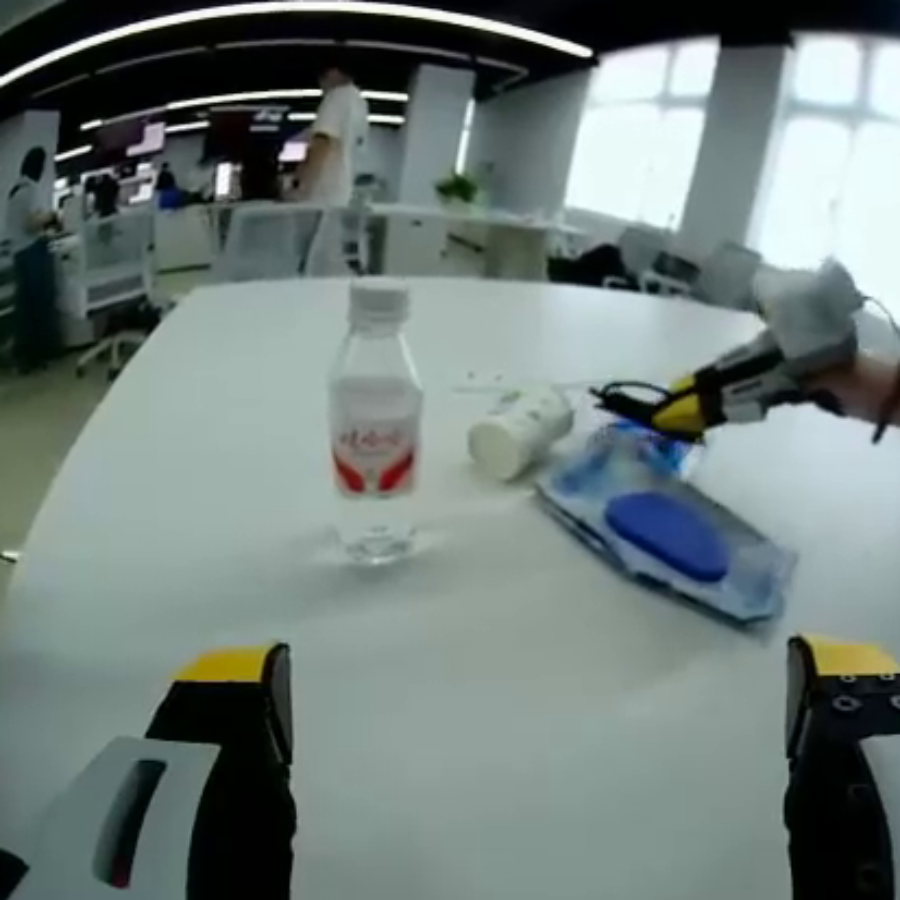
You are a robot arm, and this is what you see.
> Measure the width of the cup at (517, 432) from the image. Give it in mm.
Side to side, the width of the cup at (517, 432) is about 57 mm.
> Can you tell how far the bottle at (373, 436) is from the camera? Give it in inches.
Measured from the camera, the bottle at (373, 436) is 9.2 in away.
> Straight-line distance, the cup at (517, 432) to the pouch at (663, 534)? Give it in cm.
The segment joining the cup at (517, 432) and the pouch at (663, 534) has a length of 14.1 cm.
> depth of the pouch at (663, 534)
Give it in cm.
The distance between the lens and the pouch at (663, 534) is 34.6 cm.
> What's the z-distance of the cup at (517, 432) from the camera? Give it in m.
The cup at (517, 432) sits 0.371 m from the camera.
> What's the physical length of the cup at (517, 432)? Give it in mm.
Along its longest axis, the cup at (517, 432) measures 105 mm.
